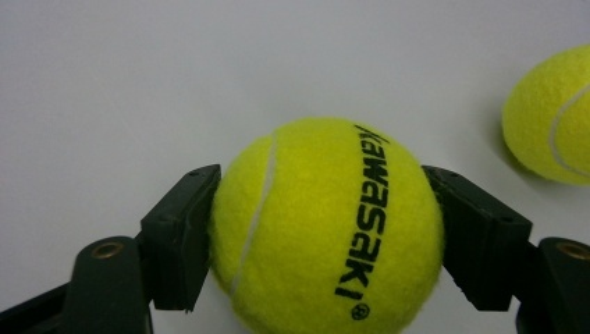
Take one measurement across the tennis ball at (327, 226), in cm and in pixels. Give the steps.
Actual size: about 5.9 cm
Opposite edges: (210, 226), (441, 226)
Apparent size = 441 - 210 = 231 px
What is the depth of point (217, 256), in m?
0.077
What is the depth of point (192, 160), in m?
0.153
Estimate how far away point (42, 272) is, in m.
0.129
